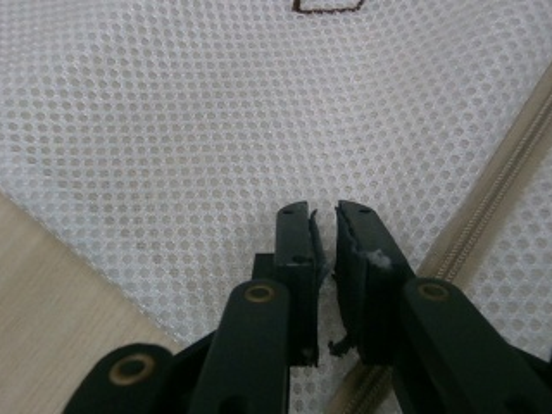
Prompt: What's the distance to point column 275, row 318 from the camera position (mm)? Just the number.
Response: 64

Prompt: How much distance separates the camera from point column 539, row 88 (mm)? Just the number.
Response: 105

Prompt: Taking depth into account, what's the distance between point column 354, row 37 and point column 316, row 54 (mm)? Just the number.
Response: 17

Prompt: what is distance of point column 354, row 37 to the camera
Measure in mm. Just the number.
Response: 128

Prompt: what's the real distance point column 371, row 137 to point column 539, row 88
Measure in mm. Just the number.
Response: 50

